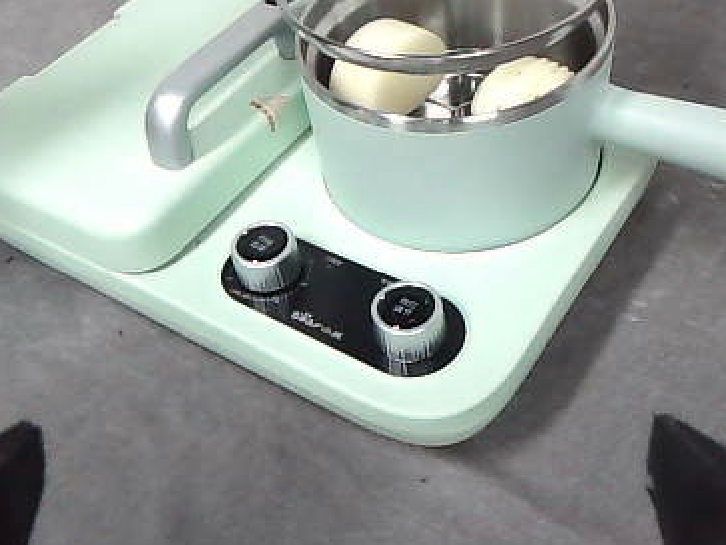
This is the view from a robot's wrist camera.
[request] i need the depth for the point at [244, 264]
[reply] 17.2 in
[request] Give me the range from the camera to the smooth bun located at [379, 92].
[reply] 17.0 in
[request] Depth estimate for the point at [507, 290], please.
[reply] 17.0 in
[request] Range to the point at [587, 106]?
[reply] 16.1 in
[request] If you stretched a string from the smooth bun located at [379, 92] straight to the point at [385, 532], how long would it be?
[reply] 8.1 in
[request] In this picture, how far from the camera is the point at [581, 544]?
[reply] 15.7 in
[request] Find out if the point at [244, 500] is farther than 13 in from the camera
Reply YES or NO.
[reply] YES
